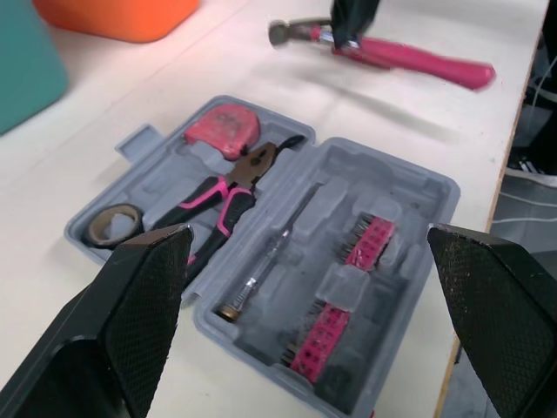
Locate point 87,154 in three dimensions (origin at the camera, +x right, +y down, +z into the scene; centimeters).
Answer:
(-19.5, -5.5, 34.3)

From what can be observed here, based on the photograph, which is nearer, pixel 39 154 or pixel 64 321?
pixel 64 321

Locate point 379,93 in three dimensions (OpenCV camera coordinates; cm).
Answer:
(10.9, -12.9, 38.3)

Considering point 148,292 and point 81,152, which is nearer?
point 148,292

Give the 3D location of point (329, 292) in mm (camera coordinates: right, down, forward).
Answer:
(32, 55, 229)

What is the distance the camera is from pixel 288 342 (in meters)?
0.220

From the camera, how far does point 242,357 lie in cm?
20.3

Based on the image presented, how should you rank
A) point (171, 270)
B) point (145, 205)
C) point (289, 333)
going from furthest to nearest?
1. point (145, 205)
2. point (289, 333)
3. point (171, 270)

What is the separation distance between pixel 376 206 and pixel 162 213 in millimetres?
172

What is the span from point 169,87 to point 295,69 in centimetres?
15.3

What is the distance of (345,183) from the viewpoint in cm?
28.5

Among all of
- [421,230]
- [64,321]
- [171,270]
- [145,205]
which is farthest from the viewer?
[145,205]

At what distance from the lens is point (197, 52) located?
0.450 meters

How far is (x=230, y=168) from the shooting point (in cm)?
30.5

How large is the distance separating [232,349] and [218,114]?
8.74 inches

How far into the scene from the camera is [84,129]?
14.44 inches

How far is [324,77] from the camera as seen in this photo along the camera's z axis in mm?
402

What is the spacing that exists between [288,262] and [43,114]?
0.339 meters

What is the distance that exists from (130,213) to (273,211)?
4.67 inches

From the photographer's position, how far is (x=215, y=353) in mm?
225

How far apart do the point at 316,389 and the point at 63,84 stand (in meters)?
0.419

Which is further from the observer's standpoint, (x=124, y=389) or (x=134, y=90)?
(x=134, y=90)

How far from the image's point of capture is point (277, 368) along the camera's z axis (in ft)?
0.655
